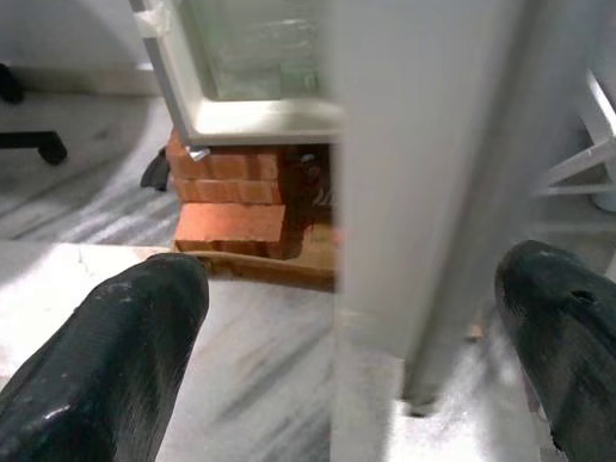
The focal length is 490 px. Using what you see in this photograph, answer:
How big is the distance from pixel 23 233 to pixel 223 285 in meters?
0.465

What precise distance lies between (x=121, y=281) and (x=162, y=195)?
1048 mm

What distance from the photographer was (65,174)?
3.735 feet

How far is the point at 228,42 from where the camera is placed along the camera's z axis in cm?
80.1

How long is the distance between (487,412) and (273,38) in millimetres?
692

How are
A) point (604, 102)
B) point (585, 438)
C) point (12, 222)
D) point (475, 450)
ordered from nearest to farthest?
1. point (585, 438)
2. point (604, 102)
3. point (475, 450)
4. point (12, 222)

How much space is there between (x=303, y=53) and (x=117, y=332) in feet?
2.659

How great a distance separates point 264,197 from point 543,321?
2.868ft

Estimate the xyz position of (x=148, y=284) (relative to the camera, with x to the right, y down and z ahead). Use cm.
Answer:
(-2.5, 0.9, 7.7)

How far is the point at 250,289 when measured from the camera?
3.014 ft

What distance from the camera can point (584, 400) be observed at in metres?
0.069

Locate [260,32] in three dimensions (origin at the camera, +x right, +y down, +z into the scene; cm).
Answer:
(-7.5, -31.5, 78.7)

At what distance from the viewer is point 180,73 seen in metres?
0.772

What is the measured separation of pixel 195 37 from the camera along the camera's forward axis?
30.91 inches

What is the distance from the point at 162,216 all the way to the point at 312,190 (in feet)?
1.057

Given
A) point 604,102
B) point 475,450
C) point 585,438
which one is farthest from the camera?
point 475,450

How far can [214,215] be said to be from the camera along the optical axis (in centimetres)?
94.8

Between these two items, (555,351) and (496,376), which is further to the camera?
(496,376)

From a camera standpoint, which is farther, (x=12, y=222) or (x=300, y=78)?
(x=12, y=222)

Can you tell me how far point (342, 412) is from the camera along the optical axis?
77.2 cm

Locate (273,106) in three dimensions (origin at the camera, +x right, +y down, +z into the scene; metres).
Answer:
(-0.060, -0.217, 0.864)

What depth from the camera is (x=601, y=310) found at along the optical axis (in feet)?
0.224

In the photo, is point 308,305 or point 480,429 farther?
point 308,305
